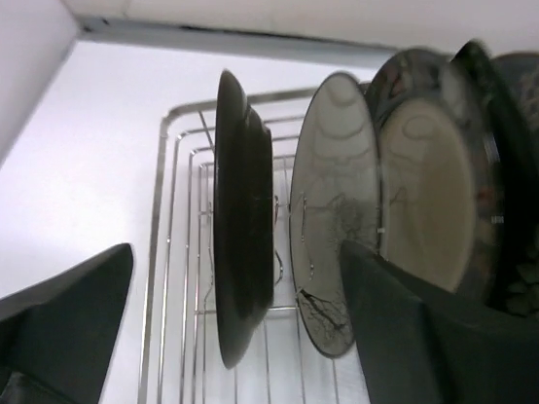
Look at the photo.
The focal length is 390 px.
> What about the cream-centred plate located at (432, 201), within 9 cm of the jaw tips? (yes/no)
no
